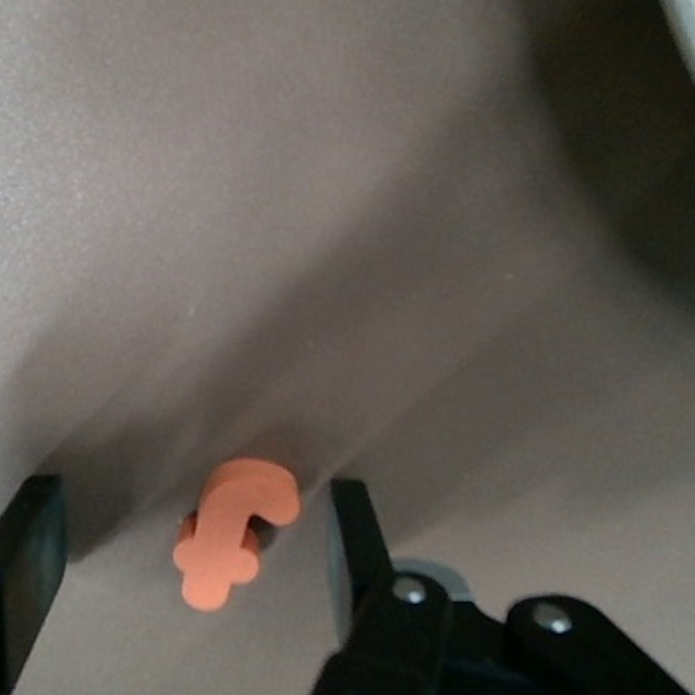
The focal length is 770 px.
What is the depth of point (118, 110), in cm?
13.8
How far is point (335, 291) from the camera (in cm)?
14.5
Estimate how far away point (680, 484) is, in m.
0.153
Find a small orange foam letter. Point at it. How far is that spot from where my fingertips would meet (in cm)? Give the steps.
Where the fingertips would meet: at (199, 518), depth ≈ 16.4 cm
Small orange foam letter: at (216, 552), depth ≈ 14.8 cm
Forward = object depth - fingertip depth = 14.8 - 16.4 = -1.6 cm
Right of the fingertips ≈ 0.4 cm
Down from the fingertips ≈ 0.1 cm
Total distance = √(forward² + right² + down²) = √((-1.6)² + 0.4² + 0.1²) = 1.7 cm
